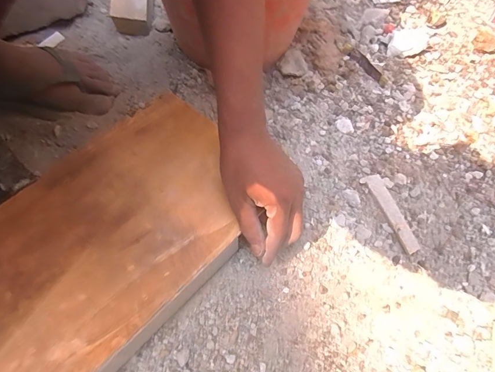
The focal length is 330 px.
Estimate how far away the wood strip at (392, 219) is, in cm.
43.2
